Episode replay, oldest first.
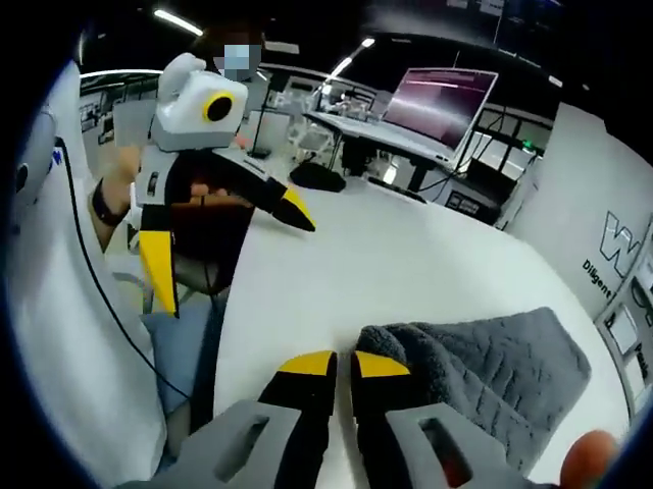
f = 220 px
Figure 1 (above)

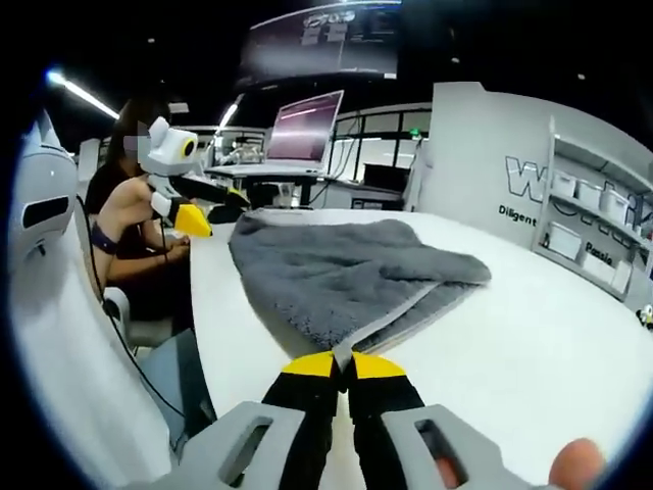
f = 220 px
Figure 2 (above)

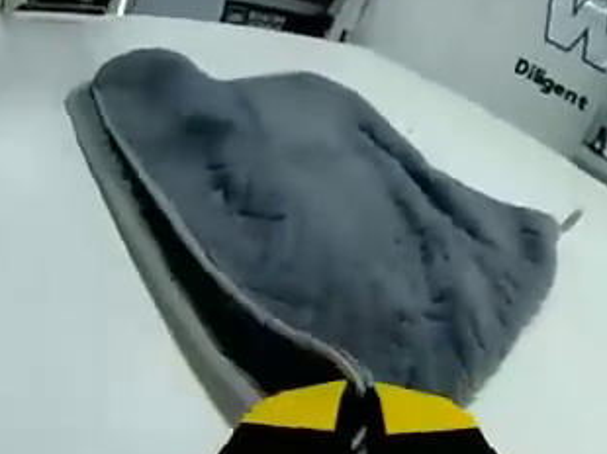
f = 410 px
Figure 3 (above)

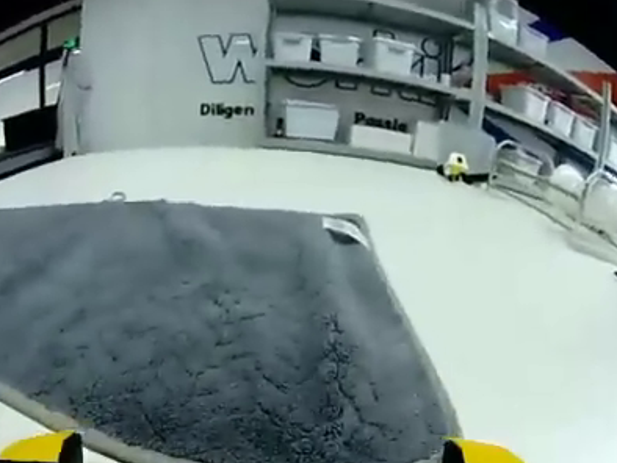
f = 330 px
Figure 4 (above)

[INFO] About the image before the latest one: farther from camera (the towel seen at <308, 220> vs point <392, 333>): the towel seen at <308, 220>
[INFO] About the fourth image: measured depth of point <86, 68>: 219.3 centimetres
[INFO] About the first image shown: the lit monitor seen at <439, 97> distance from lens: 37.2 centimetres
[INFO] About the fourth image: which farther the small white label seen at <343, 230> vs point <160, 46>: point <160, 46>
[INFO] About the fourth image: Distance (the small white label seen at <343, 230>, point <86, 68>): 304.4 centimetres
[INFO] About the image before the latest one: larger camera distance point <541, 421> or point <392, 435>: point <541, 421>
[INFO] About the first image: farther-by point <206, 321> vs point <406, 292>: 12.7 centimetres
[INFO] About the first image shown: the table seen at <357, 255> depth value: 23.6 centimetres
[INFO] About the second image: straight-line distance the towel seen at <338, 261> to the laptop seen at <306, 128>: 48.9 centimetres
